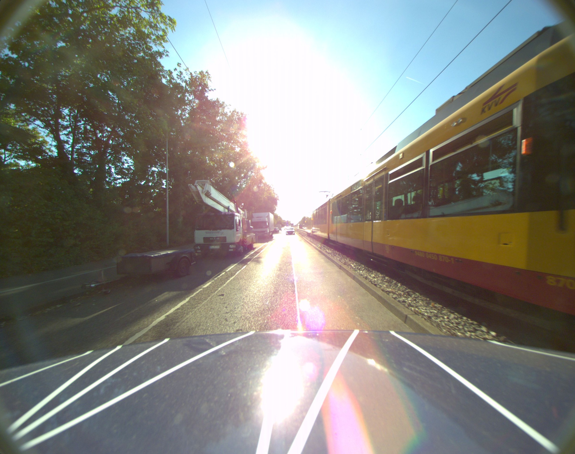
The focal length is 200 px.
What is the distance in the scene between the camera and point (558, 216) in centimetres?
203

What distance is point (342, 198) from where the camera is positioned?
34.1 ft

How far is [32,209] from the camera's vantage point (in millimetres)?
7108

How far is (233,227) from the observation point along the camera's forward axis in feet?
33.3

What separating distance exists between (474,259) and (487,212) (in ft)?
11.9

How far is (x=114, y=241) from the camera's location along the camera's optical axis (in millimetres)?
10882

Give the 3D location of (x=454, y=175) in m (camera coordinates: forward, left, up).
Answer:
(5.95, -4.88, 1.59)

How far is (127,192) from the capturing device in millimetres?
19517

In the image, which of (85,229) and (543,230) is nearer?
(543,230)

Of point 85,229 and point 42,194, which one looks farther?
point 85,229

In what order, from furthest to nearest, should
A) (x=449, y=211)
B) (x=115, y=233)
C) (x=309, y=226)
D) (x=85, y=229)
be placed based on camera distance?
1. (x=309, y=226)
2. (x=115, y=233)
3. (x=85, y=229)
4. (x=449, y=211)

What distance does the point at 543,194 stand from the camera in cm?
213

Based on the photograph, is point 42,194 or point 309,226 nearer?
point 42,194

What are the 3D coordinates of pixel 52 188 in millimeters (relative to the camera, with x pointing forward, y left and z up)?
(8073, 9428, 1611)

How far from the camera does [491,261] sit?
2627 millimetres

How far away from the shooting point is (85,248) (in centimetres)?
884

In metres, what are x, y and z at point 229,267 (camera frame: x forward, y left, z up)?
(8.73, 2.56, -1.65)

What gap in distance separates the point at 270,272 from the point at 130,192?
18935mm

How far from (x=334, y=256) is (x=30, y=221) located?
1220cm

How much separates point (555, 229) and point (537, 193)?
0.40 m

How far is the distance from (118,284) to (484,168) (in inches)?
385

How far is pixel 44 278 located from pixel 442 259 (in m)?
11.1

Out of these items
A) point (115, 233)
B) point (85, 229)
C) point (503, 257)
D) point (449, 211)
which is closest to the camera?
point (503, 257)
